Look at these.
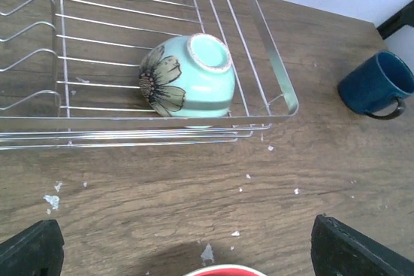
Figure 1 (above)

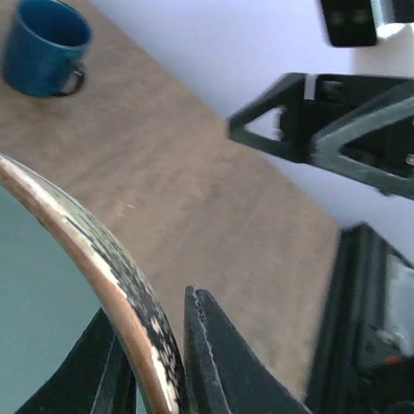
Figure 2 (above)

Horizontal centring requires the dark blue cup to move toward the right.
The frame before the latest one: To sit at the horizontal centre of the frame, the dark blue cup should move left.
